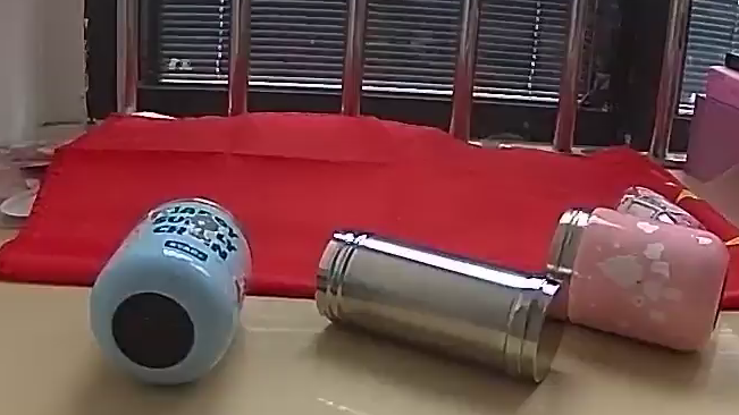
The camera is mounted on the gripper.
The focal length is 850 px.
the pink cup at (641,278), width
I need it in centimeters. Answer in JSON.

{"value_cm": 7.9}

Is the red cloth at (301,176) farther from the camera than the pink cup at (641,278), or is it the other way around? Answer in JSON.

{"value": "red cloth"}

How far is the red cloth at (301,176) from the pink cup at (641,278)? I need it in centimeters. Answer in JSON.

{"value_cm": 33.1}

